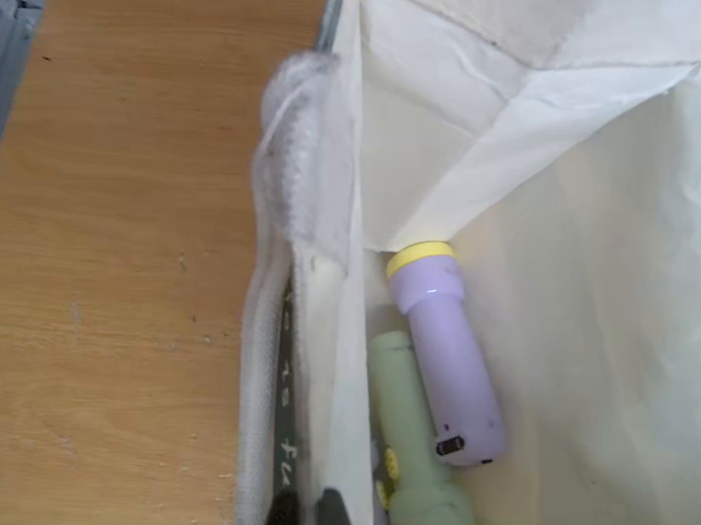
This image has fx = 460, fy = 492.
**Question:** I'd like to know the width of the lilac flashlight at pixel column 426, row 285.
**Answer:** about 1.3 inches

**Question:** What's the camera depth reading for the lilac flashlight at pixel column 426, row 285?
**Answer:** about 10.2 inches

